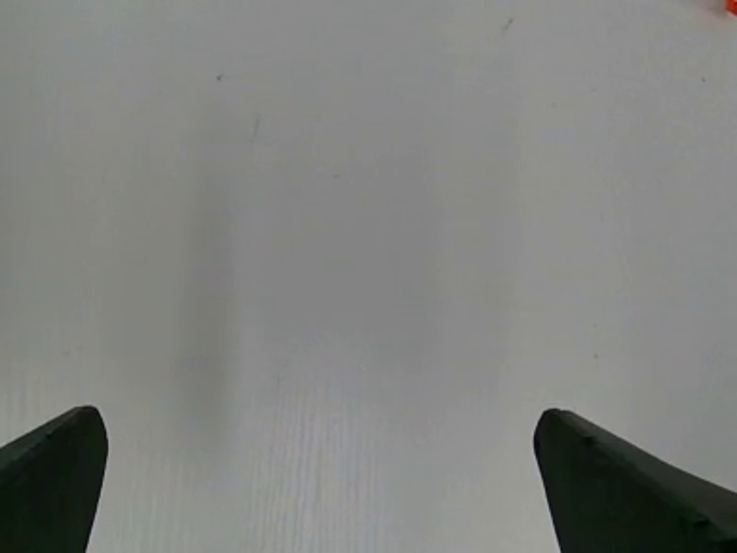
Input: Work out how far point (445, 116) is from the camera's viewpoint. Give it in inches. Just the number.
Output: 15.8
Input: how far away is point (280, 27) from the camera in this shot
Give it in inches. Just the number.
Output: 15.1
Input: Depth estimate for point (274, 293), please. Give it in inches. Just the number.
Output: 14.4
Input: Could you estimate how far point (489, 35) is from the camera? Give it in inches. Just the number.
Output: 16.3
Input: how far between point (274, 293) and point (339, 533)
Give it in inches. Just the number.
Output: 4.9
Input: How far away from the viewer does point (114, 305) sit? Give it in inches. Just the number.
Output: 13.6
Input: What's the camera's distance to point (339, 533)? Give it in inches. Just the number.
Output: 14.2
